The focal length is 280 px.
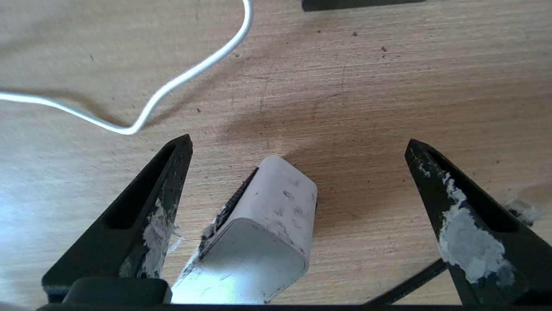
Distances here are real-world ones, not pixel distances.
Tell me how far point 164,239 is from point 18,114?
0.115m

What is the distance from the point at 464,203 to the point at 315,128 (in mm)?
71

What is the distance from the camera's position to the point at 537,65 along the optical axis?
0.135 meters

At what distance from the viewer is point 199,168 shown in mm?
143

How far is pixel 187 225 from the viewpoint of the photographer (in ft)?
0.490

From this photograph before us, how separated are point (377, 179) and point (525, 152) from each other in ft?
0.256

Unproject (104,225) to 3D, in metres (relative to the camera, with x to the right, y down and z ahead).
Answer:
(-0.046, 0.018, 0.074)

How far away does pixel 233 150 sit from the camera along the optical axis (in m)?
0.142

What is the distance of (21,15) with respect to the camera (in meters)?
0.130

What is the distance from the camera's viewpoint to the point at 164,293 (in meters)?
0.058

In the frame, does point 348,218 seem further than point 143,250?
Yes

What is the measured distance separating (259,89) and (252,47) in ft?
0.065

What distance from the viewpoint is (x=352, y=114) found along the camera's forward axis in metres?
0.138

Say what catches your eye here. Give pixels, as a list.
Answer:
- white adapter (263, 229)

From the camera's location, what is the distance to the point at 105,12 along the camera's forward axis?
0.129 m

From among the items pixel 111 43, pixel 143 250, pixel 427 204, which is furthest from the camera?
pixel 111 43

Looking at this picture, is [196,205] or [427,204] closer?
[427,204]

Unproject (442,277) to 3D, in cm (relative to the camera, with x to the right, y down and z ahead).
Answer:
(9.3, 6.6, 15.5)
